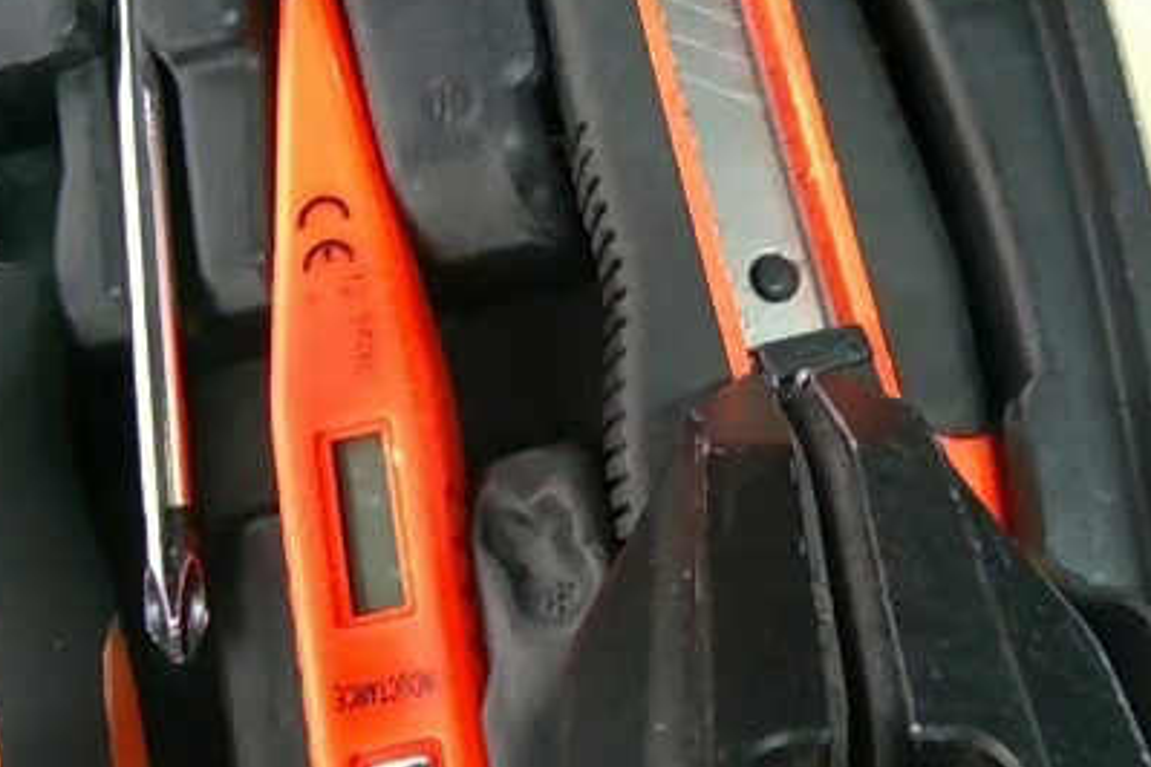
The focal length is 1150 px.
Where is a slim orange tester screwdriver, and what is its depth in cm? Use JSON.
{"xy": [353, 497], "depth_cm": 10.8}
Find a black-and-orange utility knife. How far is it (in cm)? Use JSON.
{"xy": [711, 64], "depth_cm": 11.6}
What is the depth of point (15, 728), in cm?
10.5
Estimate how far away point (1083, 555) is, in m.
0.100
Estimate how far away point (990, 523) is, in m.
0.078
